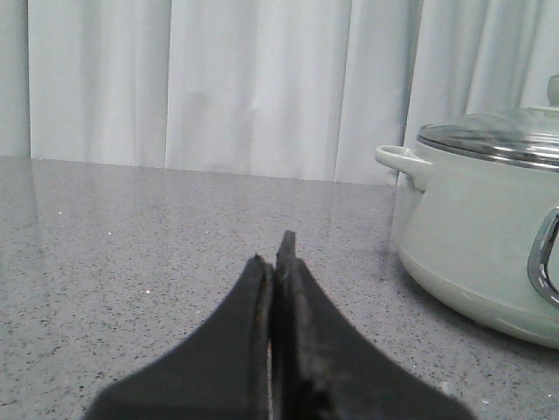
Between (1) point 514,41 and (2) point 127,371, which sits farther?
(1) point 514,41

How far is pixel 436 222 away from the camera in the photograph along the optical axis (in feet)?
1.093

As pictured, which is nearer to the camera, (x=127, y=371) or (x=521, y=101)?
(x=127, y=371)

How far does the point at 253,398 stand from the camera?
60mm

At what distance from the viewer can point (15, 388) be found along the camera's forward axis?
0.792 ft

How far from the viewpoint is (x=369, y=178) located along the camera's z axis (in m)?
0.794

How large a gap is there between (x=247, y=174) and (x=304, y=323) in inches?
28.70

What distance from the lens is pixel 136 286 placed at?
0.363 m

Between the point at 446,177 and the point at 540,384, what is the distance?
147 millimetres

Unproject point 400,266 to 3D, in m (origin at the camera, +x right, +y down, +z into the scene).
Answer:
(0.122, 0.077, 0.435)

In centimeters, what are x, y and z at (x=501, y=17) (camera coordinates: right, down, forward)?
(36.2, -28.2, 70.5)

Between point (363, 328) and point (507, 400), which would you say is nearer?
point (507, 400)

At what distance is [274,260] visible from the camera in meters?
0.431

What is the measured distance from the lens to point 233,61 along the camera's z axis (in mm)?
748

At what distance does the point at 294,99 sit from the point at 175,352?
717mm

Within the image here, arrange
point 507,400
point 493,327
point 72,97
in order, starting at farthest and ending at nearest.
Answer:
point 72,97 > point 493,327 > point 507,400

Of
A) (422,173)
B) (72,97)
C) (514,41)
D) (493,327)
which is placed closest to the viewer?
(493,327)

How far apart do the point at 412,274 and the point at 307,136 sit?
45.2 cm

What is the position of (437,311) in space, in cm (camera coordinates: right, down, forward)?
(12.8, 9.8, 35.1)

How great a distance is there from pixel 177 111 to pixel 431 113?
448 millimetres

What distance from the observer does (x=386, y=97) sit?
75.1 centimetres

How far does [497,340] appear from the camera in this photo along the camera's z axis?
31.6 centimetres

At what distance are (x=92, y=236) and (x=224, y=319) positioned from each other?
0.430 metres
